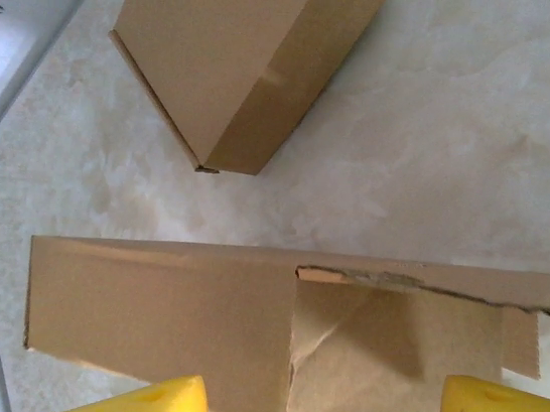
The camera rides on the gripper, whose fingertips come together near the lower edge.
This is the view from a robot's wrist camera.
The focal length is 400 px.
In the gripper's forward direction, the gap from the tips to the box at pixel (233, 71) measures 188 mm.
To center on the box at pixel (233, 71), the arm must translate left.
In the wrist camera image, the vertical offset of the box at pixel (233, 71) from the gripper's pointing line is 64 mm up.
